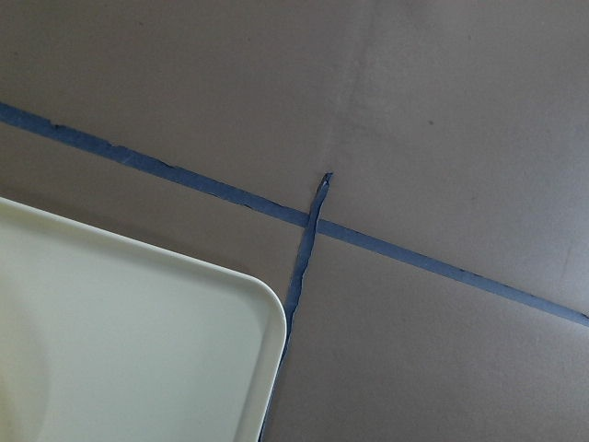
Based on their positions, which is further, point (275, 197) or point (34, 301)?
point (275, 197)

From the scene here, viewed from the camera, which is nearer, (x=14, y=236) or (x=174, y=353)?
(x=14, y=236)

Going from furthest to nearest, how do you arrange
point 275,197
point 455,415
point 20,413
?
point 455,415
point 275,197
point 20,413

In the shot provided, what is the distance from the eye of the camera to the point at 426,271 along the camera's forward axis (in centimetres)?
32.9

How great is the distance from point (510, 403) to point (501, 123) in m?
0.236

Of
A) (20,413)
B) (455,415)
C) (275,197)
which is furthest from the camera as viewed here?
(455,415)

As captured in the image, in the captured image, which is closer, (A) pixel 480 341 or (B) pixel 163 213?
(B) pixel 163 213

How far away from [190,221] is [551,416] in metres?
0.349

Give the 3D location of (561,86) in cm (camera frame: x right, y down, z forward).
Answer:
(25.6, -13.2, 40.8)

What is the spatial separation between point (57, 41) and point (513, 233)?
365 millimetres

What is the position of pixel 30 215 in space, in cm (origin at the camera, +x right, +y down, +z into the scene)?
(-13.9, -0.4, 22.5)

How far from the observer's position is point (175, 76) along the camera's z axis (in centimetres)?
26.7

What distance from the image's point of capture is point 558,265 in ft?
1.269

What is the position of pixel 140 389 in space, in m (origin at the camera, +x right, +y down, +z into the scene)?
(-0.088, 0.095, 0.243)

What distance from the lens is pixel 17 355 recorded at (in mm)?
222

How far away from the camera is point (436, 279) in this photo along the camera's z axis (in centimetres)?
33.3

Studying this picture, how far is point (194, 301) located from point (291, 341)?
0.070 meters

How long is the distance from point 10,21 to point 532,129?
0.403m

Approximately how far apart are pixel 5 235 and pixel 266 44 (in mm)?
197

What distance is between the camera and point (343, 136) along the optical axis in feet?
1.018

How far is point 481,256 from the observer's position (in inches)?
13.86

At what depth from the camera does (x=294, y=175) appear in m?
0.293

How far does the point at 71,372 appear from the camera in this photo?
0.756 feet
